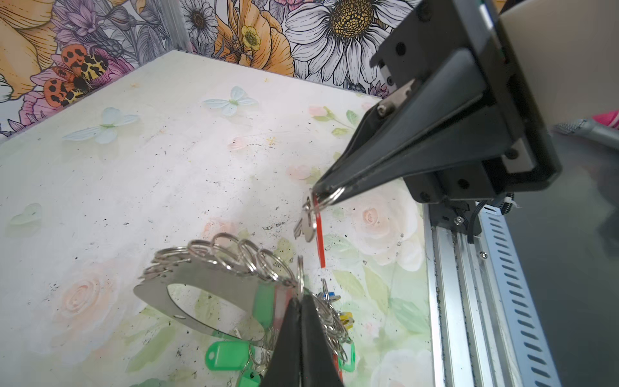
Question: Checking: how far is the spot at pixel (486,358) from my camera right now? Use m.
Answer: 0.237 m from the camera.

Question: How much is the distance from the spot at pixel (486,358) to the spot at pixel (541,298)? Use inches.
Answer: I get 4.8 in.

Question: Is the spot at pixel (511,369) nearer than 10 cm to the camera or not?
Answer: No.

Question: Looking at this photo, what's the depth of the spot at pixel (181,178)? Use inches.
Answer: Somewhere near 13.9 in.

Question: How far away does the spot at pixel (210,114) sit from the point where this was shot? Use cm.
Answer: The camera is 46.5 cm from the spot at pixel (210,114).

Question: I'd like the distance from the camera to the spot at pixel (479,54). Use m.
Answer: The spot at pixel (479,54) sits about 0.088 m away.

